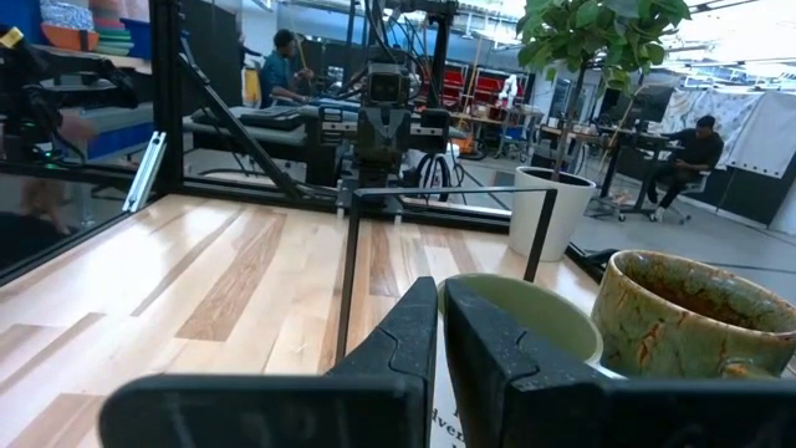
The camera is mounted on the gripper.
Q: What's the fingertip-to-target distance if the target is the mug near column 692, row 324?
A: 16.7 cm, roughly.
